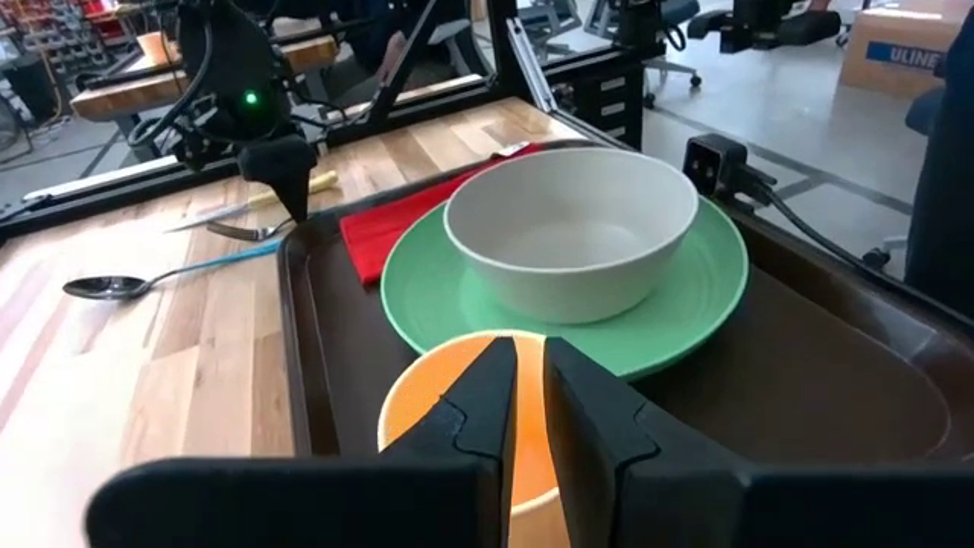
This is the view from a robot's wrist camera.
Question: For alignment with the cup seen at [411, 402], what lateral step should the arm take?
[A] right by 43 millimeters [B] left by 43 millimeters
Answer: [B] left by 43 millimeters

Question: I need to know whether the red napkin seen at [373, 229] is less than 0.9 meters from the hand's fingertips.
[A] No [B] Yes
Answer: [B] Yes

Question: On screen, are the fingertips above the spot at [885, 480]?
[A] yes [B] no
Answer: [A] yes

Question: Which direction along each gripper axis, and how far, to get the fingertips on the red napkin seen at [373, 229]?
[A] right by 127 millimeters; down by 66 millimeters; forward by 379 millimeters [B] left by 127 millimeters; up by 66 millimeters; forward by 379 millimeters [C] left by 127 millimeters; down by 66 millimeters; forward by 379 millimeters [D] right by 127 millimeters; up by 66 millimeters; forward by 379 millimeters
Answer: [C] left by 127 millimeters; down by 66 millimeters; forward by 379 millimeters

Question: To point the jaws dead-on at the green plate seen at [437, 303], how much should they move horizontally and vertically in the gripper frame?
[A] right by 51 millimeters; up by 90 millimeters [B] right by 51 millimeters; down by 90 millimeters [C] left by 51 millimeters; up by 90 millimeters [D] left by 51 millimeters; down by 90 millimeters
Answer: [D] left by 51 millimeters; down by 90 millimeters

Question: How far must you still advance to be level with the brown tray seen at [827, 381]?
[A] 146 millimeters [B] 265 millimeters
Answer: [A] 146 millimeters

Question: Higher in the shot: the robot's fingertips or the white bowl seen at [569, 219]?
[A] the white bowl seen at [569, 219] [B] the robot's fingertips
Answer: [A] the white bowl seen at [569, 219]

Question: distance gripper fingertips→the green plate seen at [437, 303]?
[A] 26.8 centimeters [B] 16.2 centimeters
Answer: [A] 26.8 centimeters

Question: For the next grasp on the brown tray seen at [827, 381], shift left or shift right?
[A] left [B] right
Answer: [B] right

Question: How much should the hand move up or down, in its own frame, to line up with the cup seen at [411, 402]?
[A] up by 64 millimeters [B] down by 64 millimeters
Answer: [B] down by 64 millimeters

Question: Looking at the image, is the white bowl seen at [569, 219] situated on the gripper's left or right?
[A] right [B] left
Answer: [A] right

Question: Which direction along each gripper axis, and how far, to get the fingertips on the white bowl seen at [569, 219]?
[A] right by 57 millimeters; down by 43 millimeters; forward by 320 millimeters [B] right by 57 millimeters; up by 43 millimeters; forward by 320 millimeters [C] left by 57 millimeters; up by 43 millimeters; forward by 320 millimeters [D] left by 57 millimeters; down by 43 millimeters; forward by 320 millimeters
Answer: [A] right by 57 millimeters; down by 43 millimeters; forward by 320 millimeters

